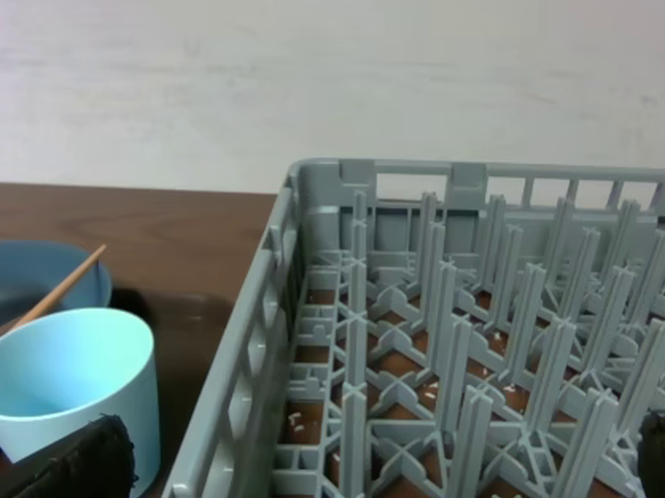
[request] Left or right of the gripper: the light blue cup at x=69, y=390?
[reply] left
[request] If we only count the gripper's forward direction, how far is the light blue cup at x=69, y=390 from the fingertips, in meters?
[reply] roughly 0.14 m
